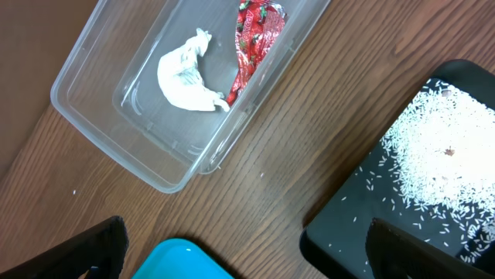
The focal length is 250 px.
in-plane offset from the gripper axis to the red wrapper (cm; count right and down as positive) = 1.7, -8.1
the white tissue side relative to gripper (left/right) = left
forward distance from the jaw tips along the approach axis to the red wrapper (cm) = 25.0
fingers to the white tissue forward along the approach axis (cm) = 23.1
